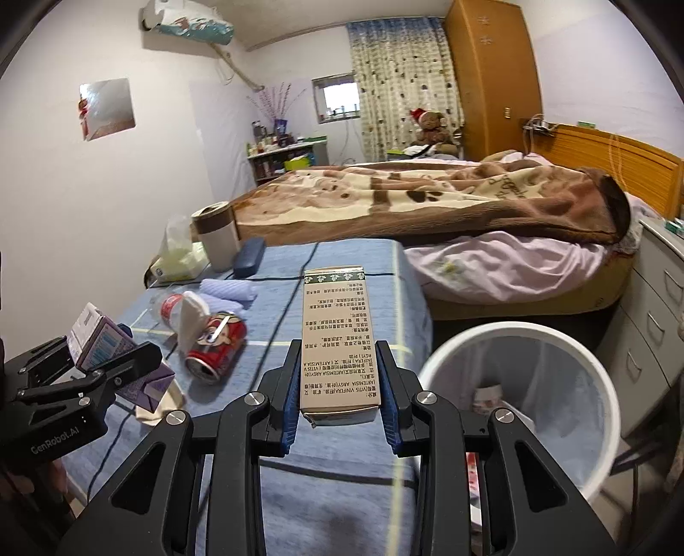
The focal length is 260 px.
[request] Based on this photo, what's the distance between the spot at (x=435, y=248) and the spot at (x=445, y=264)?
Options: 13mm | 50mm | 25mm
[reply] 50mm
[request] Tell me which of the spot at (x=256, y=99) and the spot at (x=141, y=300) sits nearer to the lens.
Options: the spot at (x=141, y=300) | the spot at (x=256, y=99)
[reply] the spot at (x=141, y=300)
[request] Distance, the spot at (x=367, y=236) to the spot at (x=164, y=229)?
Options: 909mm | 1483mm
[reply] 1483mm
